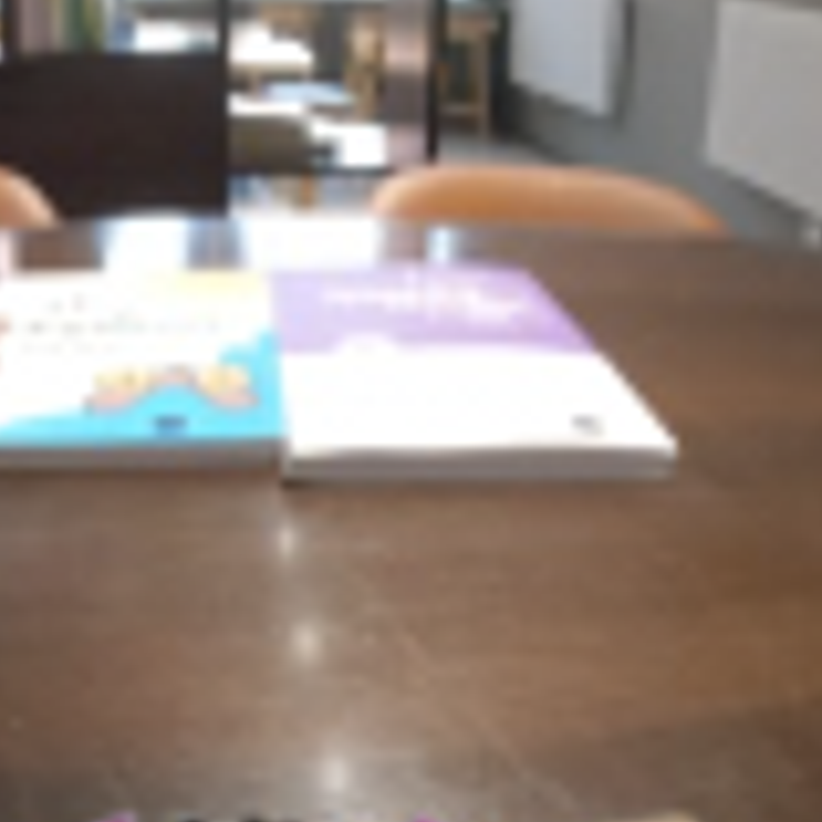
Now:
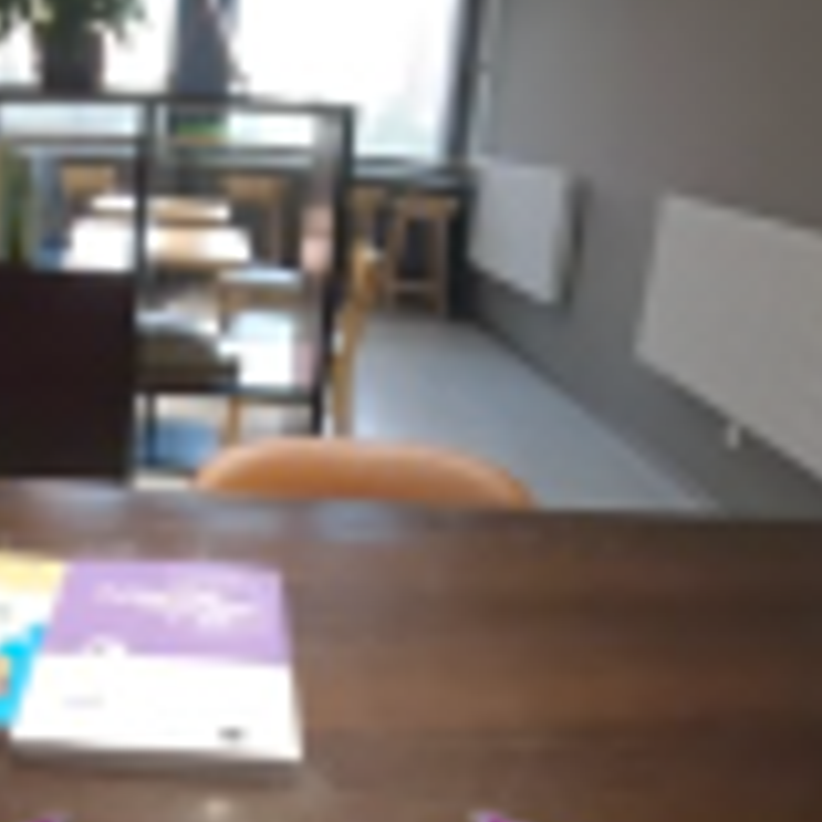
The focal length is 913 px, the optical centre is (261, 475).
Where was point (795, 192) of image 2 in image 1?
out of view
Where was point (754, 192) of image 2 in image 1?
out of view
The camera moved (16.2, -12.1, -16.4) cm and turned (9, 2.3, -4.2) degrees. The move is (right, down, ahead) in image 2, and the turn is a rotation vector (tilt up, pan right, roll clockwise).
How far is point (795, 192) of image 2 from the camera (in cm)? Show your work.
In image 1: out of view, so can't triangulate
Depth ≈ 267.8 cm
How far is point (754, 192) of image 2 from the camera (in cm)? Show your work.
In image 1: out of view, so can't triangulate
Depth ≈ 293.3 cm
